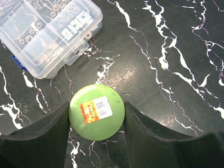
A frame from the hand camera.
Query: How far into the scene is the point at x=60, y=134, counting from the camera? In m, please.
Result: It's roughly 0.103 m from the lens.
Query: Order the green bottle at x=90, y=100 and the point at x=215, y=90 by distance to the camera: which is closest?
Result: The green bottle at x=90, y=100, by the look of it.
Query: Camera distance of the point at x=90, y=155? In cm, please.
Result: That's 23.2 cm.
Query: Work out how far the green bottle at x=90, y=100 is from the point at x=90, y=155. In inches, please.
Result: That's roughly 5.5 in.
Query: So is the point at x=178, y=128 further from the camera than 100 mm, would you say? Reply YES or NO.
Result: YES
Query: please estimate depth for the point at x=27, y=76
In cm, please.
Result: Close to 25.1 cm.
